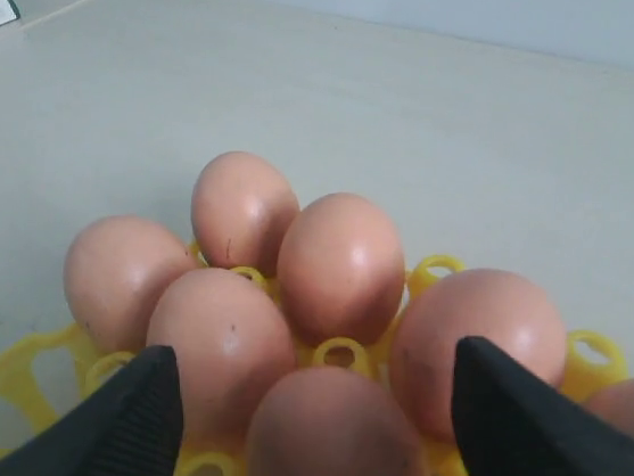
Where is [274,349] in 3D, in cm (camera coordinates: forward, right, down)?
(15.3, -1.1, 3.0)

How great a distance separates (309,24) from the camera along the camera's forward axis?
1.506 ft

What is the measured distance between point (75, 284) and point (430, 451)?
0.115 m

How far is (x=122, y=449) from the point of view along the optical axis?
0.288 feet

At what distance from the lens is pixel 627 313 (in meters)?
0.215

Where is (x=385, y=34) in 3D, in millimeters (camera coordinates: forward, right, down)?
(422, 51, -153)

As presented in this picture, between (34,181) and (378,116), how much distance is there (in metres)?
0.218

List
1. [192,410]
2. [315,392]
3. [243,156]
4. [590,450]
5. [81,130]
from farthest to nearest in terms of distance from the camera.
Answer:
[81,130]
[243,156]
[192,410]
[315,392]
[590,450]

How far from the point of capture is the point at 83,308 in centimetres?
17.4

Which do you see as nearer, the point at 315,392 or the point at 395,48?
the point at 315,392

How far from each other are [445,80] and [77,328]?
27.0 cm

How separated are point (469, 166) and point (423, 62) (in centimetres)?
12.1

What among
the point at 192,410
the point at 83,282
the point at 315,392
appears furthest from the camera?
the point at 83,282

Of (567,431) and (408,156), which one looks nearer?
(567,431)

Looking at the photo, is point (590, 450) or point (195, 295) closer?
point (590, 450)

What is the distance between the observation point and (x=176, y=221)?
0.298 metres

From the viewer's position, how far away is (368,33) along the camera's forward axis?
1.405 ft

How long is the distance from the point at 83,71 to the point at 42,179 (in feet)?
0.507

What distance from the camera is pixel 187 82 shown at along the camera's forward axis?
0.420 meters

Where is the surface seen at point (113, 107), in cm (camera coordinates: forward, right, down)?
(40.8, -14.9, -9.5)

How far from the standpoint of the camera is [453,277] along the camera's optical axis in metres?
0.148

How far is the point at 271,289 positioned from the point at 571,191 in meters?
0.163

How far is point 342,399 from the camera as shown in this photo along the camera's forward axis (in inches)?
4.78
